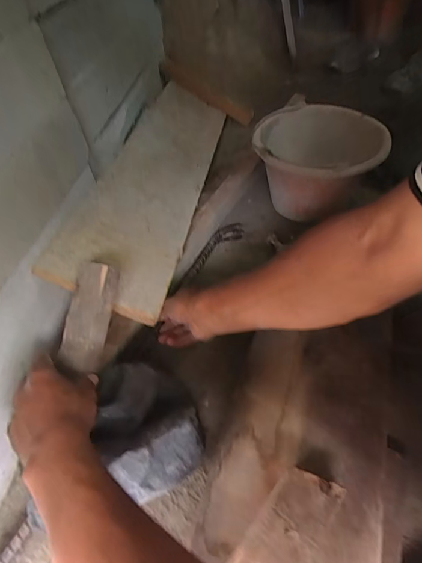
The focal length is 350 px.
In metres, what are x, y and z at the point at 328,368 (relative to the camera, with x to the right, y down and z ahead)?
(0.157, 0.116, 0.464)

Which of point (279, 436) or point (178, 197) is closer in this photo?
point (279, 436)

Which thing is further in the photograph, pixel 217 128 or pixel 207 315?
pixel 217 128

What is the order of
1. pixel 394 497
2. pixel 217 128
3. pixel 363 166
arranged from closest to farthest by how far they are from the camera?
1. pixel 394 497
2. pixel 363 166
3. pixel 217 128

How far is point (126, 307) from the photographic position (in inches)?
19.74

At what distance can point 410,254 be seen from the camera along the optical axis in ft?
0.886

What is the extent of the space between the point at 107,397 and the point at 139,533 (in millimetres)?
262

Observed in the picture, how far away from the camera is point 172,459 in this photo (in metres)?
0.436

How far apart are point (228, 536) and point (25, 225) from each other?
0.441 meters

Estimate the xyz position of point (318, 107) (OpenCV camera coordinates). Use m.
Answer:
(0.225, -0.363, 0.726)

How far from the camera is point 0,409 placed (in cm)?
43.1

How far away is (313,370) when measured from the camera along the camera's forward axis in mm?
460

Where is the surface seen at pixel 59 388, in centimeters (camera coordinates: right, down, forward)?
(-15.1, 10.6, 34.6)

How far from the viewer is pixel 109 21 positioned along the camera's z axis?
2.374 ft

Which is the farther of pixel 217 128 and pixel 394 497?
pixel 217 128

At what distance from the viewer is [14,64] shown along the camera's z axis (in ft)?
1.389

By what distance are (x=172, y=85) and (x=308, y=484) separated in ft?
3.190

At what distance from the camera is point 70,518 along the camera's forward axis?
227mm

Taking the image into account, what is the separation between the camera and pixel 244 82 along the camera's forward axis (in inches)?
44.09

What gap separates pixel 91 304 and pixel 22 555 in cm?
31.2

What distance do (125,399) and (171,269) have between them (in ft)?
0.805

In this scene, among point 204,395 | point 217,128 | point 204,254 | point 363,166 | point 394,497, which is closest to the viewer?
point 394,497

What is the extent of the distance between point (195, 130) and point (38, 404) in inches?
29.22
